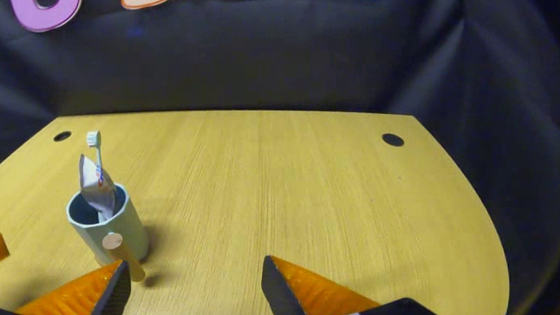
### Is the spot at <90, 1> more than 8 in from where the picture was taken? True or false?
True.

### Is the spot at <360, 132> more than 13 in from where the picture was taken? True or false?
True.

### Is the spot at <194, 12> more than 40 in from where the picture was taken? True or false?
False.

